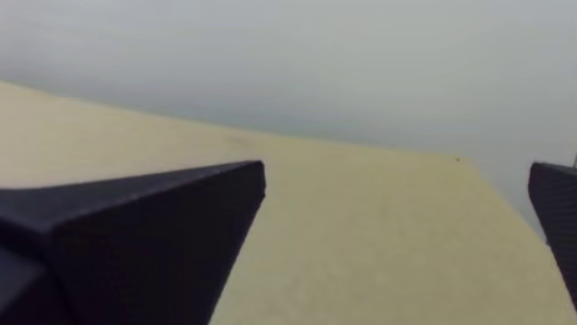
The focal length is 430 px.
Query: Where along the depth axis is point (x=395, y=250), counting from the camera?
Result: It's 35.4 centimetres away.
Query: Taking depth into account, what's the distance between point (x=389, y=169) and point (x=503, y=3)?
Result: They're about 32.4 centimetres apart.
Query: Looking at this photo, what's the depth of point (x=240, y=108)?
Result: Estimated at 62.6 centimetres.
Query: i need the depth for point (x=320, y=150)
Result: Point (x=320, y=150) sits about 53.6 centimetres away.
